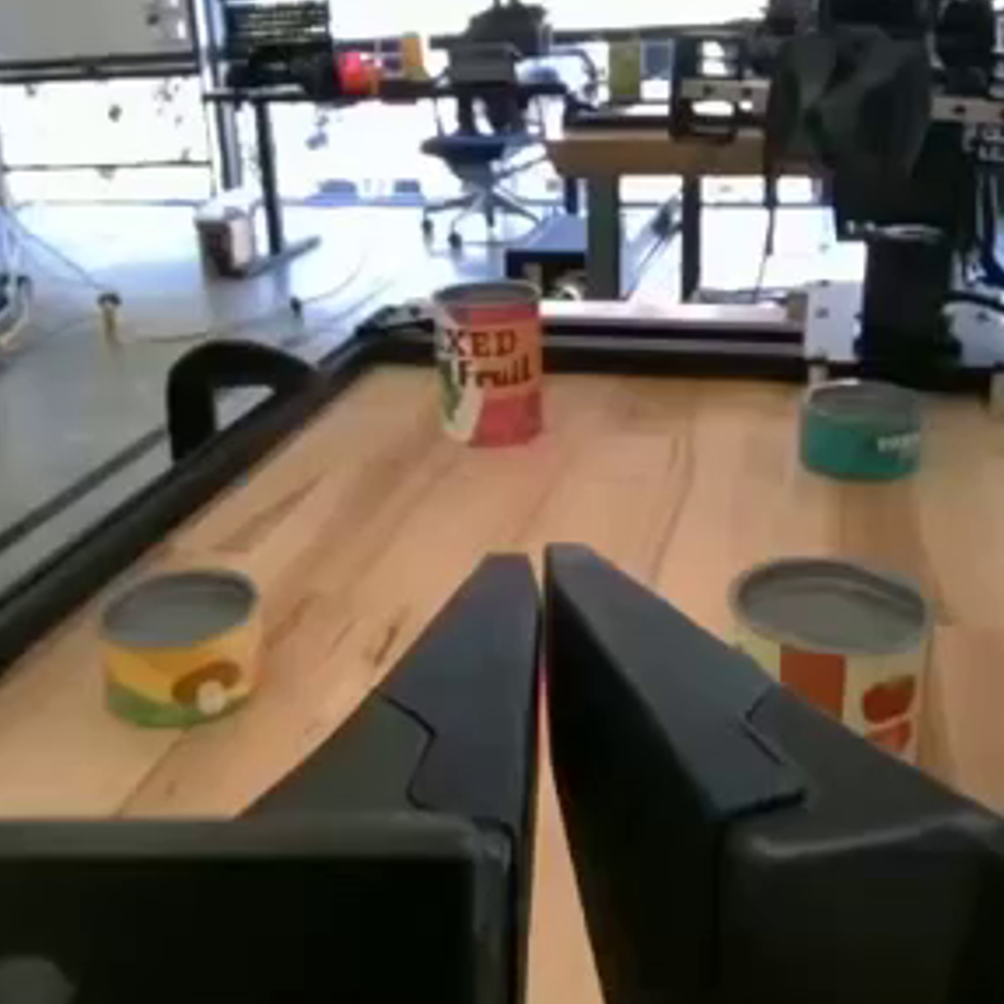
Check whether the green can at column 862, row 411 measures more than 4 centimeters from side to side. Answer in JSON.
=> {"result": true}
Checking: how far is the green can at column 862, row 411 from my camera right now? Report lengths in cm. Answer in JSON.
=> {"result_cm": 60.9}
